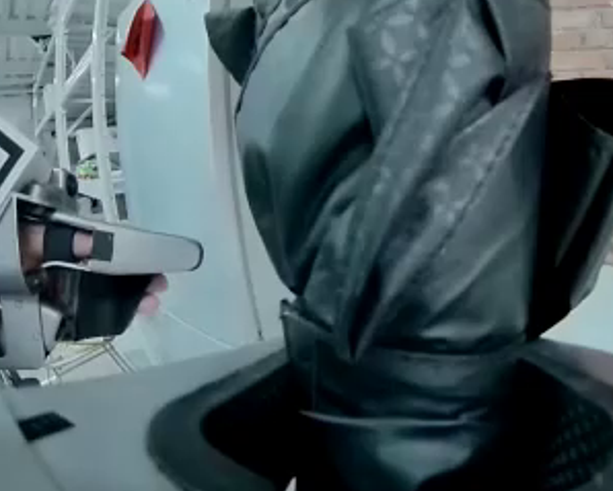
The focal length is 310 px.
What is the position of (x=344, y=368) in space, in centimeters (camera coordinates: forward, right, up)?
(8.6, 0.9, -3.4)

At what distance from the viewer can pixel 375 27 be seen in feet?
0.186

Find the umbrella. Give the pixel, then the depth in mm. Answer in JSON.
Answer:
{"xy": [393, 136], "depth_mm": 61}

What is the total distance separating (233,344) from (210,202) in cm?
32.3

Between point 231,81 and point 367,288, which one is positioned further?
point 231,81

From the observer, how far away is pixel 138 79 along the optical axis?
69.1cm

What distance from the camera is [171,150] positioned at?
65.9cm

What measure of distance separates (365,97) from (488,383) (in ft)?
0.272

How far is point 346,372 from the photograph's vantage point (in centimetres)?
8.6

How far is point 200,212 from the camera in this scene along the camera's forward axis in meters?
0.651

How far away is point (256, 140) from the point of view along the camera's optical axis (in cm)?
8.7

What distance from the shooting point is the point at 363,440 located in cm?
8.7

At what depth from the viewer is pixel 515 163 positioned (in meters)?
0.058

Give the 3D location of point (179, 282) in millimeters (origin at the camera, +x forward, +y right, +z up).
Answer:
(809, -312, -95)

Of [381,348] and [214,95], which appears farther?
[214,95]

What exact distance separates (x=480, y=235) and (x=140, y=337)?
48.23 inches
